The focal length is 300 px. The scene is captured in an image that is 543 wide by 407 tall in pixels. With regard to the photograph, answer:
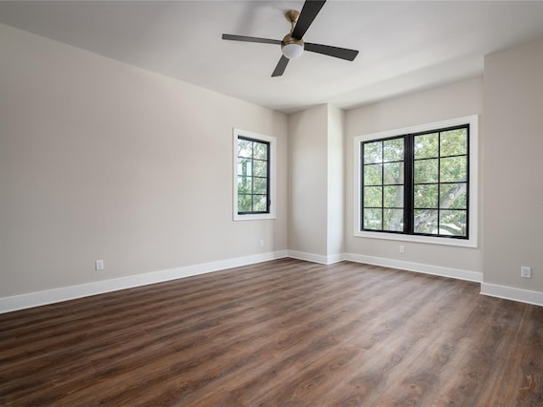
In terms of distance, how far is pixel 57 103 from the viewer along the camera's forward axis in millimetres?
3360

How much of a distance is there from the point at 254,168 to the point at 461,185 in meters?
3.35

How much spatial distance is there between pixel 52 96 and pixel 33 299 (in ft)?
7.30

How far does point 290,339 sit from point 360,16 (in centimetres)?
299

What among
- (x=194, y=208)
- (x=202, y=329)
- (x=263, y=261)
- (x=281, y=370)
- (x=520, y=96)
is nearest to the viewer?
(x=281, y=370)

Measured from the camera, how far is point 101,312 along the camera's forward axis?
120 inches

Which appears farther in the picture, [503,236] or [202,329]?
[503,236]

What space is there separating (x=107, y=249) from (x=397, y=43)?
164 inches

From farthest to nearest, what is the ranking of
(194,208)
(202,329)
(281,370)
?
(194,208) → (202,329) → (281,370)

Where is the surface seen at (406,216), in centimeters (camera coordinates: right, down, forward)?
(226, 22, 502)

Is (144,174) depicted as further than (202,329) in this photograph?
Yes

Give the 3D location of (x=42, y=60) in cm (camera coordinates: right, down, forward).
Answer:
(-250, -156, 326)

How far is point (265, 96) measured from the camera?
505cm

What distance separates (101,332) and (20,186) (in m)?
1.81

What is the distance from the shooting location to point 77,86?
3.49m

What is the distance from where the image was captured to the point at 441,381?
1.89 meters

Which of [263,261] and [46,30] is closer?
[46,30]

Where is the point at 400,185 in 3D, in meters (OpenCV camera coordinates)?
(2.20, -0.30, 5.14)

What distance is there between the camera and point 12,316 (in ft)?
9.56

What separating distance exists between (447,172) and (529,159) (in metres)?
1.24

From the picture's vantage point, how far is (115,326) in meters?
2.73

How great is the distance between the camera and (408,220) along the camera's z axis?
500 cm

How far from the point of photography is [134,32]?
3.14 m
